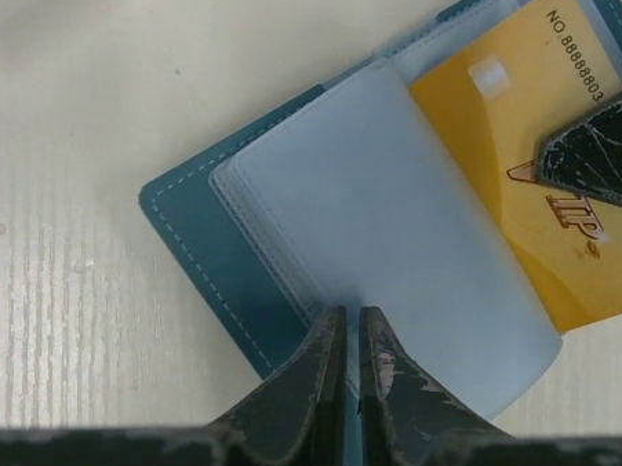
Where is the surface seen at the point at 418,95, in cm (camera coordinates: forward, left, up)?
(16.8, -3.1, 3.9)

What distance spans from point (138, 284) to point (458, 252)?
8.6 centimetres

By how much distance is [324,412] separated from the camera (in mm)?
84

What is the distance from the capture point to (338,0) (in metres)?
0.17

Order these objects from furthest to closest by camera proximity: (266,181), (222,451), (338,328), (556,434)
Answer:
1. (556,434)
2. (266,181)
3. (338,328)
4. (222,451)

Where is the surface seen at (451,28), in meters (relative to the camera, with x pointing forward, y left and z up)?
(0.164, -0.039, 0.057)

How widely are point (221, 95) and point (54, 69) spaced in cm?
4.2

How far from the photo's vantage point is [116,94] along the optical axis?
0.530ft

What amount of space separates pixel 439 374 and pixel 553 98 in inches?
3.10

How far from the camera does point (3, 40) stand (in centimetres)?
15.7

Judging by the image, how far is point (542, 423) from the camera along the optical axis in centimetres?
18.2

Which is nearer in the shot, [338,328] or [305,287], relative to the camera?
[338,328]

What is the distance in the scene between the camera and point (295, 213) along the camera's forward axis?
0.15m

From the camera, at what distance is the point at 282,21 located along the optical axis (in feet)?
0.56

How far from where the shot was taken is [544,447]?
0.103ft

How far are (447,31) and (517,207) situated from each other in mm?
53

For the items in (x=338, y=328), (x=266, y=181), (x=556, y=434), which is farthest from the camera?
(x=556, y=434)

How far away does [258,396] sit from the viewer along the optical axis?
0.09m

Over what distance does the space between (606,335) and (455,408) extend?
130 mm

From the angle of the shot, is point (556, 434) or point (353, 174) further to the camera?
point (556, 434)

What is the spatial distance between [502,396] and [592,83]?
87 millimetres

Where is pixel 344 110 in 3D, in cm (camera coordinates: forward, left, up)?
(15.7, -0.9, 3.2)
